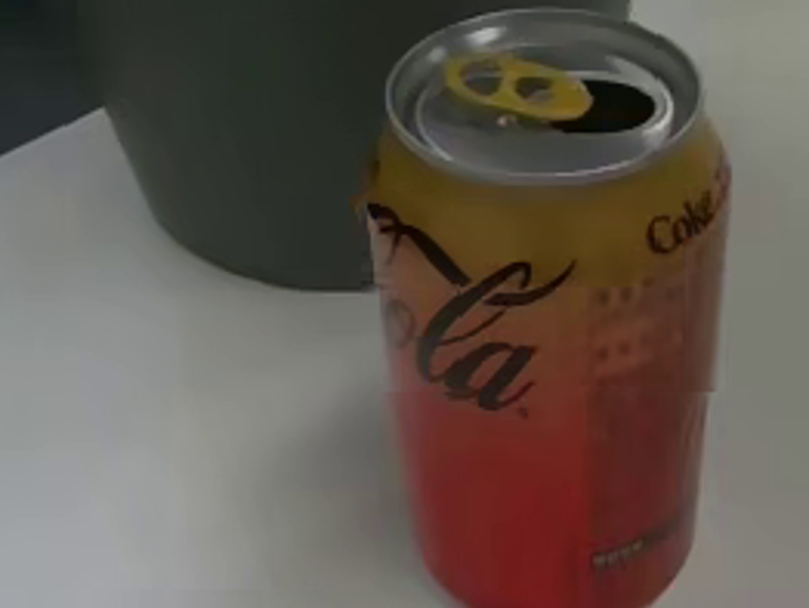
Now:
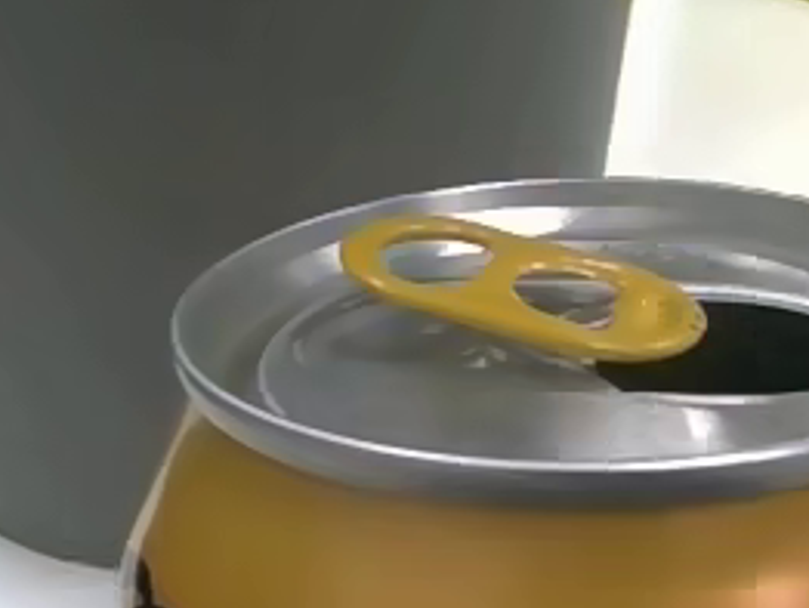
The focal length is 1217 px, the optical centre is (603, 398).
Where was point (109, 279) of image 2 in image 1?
[305, 49]
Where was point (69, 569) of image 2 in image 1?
[263, 283]
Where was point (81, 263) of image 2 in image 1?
[289, 38]
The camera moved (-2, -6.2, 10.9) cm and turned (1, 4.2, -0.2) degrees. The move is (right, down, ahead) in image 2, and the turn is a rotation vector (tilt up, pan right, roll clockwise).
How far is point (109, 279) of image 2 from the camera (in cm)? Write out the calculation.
Match in image 1: (305, 49)
Lens distortion: small
Without the rotation = (305, 49) rotated by (-1, -4.2, 0.2) degrees = (211, 64)
Shift in y = 64 − 279 = -215 px
Pixels from centre = 64 − 398 = -334 px
Depth = (focal length × move down − pixels from centre × move ahead) ÷ shift = (1217 × (-6.2) − (-334) × 10.9) ÷ (-215) = (-7545.4 − (-3640.6)) ÷ (-215) = -3904.8 ÷ (-215) = 18.2 cm
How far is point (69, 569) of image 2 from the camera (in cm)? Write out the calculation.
Match in image 1: (263, 283)
Lens distortion: small
Without the rotation = (263, 283) rotated by (-1, -4.2, 0.2) degrees = (166, 301)
Shift in y = 301 − 569 = -268 px
Pixels from centre = 301 − 398 = -97 px
Depth = (focal length × move down − pixels from centre × move ahead) ÷ shift = (1217 × (-6.2) − (-97) × 10.9) ÷ (-268) = (-7545.4 − (-1057.3)) ÷ (-268) = -6488.1 ÷ (-268) = 24.2 cm
